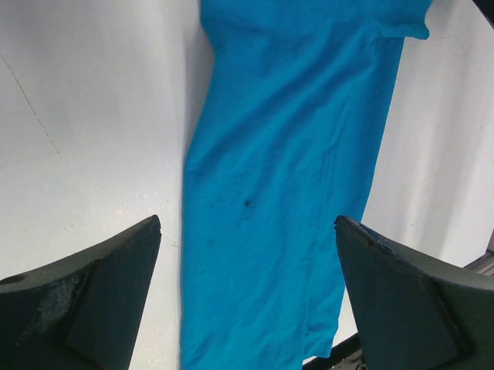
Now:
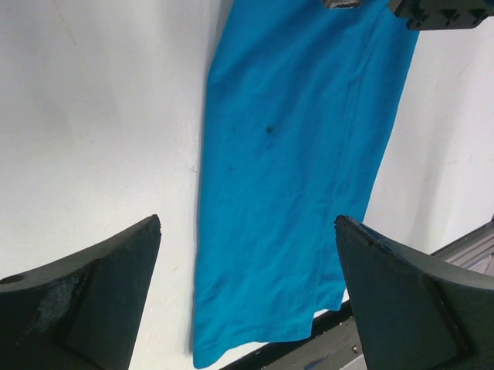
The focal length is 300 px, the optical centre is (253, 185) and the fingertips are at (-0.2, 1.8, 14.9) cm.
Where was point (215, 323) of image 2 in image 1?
out of view
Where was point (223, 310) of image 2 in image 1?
[210, 367]
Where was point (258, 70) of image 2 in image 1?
[234, 153]
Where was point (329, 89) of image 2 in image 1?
[305, 161]
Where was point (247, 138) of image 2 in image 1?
[225, 213]
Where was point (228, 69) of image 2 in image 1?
[203, 156]
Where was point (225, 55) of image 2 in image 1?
[201, 144]
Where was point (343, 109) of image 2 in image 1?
[319, 176]
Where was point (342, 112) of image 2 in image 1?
[319, 179]
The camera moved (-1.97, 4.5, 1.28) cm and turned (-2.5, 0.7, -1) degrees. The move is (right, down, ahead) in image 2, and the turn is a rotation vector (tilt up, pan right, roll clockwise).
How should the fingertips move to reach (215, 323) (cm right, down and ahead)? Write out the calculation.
Same point in image 1: out of view, so can't triangulate
Estimated depth: about 26.9 cm
Right of the camera = (x - centre x) * depth / focal length = (215 - 253) * 26.9 / 300 = -3.4 cm
Down from the camera = (y - centre y) * depth / focal length = (323 - 185) * 26.9 / 300 = 12.4 cm
Offset = (right, down, depth) - fingertips = (-3.4, 12.4, 26.9) - (-0.2, 1.8, 14.9) = (-3.2, 10.6, 12.0) cm
Is that point where the fingertips would close? no
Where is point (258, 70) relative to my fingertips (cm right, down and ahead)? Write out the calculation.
Same point in image 1: (234, 153)
Lens distortion: small
Corrected for the turn = (234, 153) rotated by (2.5, -0.7, 1) degrees = (231, 139)
Parallax in y = 139 - 70 = 69 px
Pixels from centre = 139 - 185 = -46 px
Depth = (focal length * move down - pixels from centre * move ahead) / parallax = (300 * 4.5 - (-46) * 1.28) / 69 = (1350 - (-58.88)) / 69 = 1408.88 / 69 = 20.4 cm
Right of the camera = (x - centre x) * depth / focal length = (258 - 253) * 20.4 / 300 = 0.3 cm
Down from the camera = (y - centre y) * depth / focal length = (70 - 185) * 20.4 / 300 = -7.8 cm
Offset = (right, down, depth) - fingertips = (0.3, -7.8, 20.4) - (-0.2, 1.8, 14.9) = (0.5, -9.6, 5.5) cm
Is that point where the fingertips would close? no
